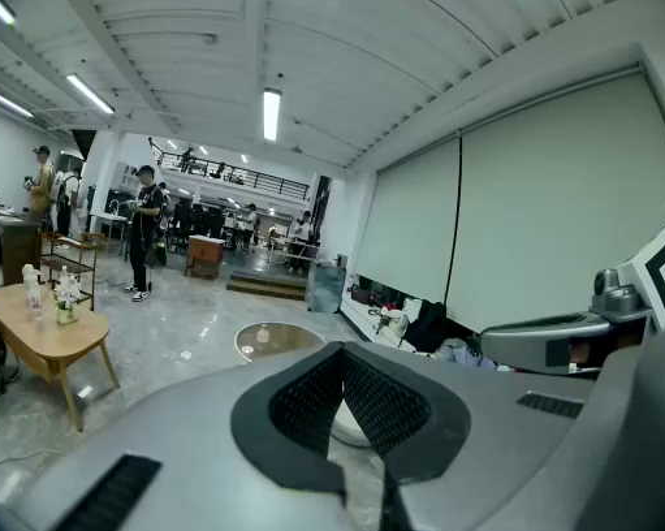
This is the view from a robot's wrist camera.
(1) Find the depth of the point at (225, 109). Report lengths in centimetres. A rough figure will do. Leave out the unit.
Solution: 227
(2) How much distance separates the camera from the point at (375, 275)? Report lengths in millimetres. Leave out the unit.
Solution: 2754
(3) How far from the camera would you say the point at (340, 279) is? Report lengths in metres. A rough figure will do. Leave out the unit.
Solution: 3.22
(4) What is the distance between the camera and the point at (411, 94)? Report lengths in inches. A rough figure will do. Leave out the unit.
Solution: 60
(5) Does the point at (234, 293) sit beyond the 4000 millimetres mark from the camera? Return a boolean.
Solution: false
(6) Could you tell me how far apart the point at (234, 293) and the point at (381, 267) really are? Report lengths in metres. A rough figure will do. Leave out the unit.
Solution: 2.37
